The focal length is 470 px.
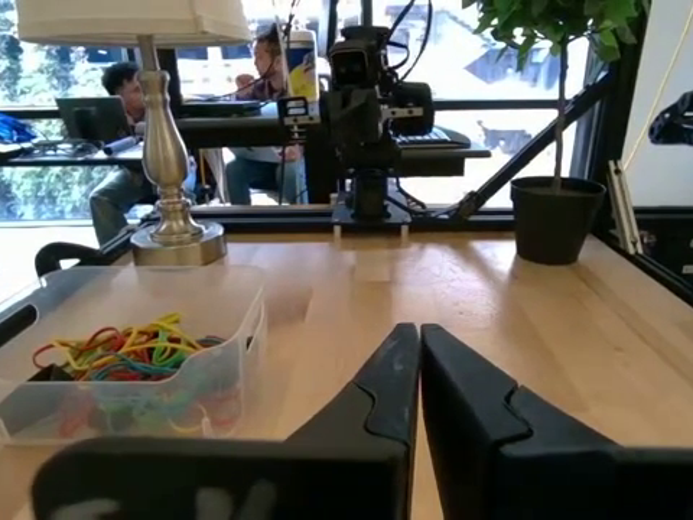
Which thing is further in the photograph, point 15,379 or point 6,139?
point 6,139

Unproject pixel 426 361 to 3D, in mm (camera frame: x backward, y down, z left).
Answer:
(-88, 19, -15)

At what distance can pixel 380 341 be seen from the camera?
447mm

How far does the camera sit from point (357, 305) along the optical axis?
52.1 centimetres

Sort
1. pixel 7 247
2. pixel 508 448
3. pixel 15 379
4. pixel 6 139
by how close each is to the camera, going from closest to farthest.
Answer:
1. pixel 508 448
2. pixel 15 379
3. pixel 6 139
4. pixel 7 247

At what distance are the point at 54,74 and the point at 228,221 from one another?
3.167 meters

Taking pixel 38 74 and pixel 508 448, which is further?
pixel 38 74

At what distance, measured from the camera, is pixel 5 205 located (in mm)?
3769

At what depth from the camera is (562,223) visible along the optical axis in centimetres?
57.1

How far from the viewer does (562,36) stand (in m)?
0.532

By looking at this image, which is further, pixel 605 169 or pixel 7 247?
pixel 7 247

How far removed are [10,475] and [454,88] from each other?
122.71 inches

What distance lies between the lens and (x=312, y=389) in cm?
38.3

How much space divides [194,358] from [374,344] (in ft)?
0.639

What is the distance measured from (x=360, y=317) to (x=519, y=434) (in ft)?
1.439

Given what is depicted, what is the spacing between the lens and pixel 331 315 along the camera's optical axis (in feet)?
1.641

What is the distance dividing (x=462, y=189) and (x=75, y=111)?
7.251 ft

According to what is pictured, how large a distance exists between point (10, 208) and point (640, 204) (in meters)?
4.375

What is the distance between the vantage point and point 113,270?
1.482 feet

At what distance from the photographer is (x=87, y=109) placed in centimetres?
231.0

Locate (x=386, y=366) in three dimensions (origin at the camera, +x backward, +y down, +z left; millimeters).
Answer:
(-81, 19, -7)

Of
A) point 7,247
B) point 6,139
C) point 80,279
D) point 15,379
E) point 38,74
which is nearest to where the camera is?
point 15,379

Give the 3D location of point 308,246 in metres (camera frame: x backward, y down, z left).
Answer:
(-0.705, -0.020, 0.057)
